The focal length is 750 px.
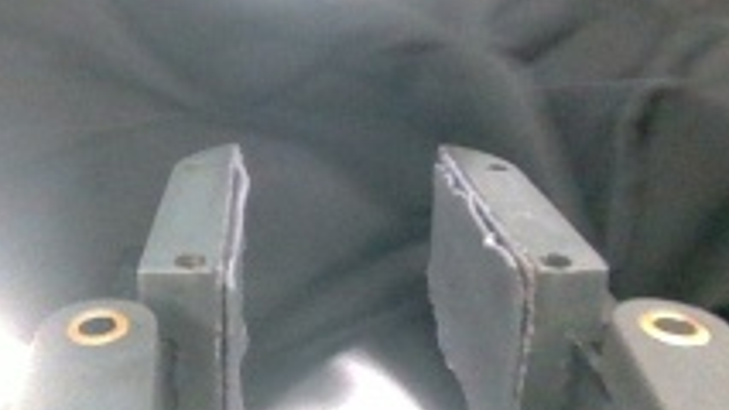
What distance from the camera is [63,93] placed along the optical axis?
0.152 meters

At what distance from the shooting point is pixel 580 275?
0.073 meters

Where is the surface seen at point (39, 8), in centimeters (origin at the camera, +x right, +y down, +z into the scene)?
(-7.2, -4.3, 15.5)

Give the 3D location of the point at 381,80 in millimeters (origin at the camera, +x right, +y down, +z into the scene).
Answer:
(3, -27, 159)

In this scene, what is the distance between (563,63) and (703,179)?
0.055m

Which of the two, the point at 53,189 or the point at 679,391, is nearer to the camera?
the point at 679,391

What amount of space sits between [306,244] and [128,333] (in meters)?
0.073

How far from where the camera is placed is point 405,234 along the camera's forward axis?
0.142 meters

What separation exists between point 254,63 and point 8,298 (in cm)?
7.0

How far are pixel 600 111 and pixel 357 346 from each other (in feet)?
0.226

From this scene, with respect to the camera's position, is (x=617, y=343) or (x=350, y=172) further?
(x=350, y=172)

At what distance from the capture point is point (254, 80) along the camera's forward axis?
15.9cm

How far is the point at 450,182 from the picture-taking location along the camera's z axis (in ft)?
0.313

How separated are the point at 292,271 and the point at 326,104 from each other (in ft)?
0.132

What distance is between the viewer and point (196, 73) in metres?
0.160

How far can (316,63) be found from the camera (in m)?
0.159

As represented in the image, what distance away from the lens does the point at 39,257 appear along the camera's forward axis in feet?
0.452

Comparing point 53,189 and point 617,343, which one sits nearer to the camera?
point 617,343

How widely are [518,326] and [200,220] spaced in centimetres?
3.4

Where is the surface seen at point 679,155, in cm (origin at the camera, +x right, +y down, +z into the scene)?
(5.6, -0.9, 14.1)

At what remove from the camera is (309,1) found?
0.533 ft
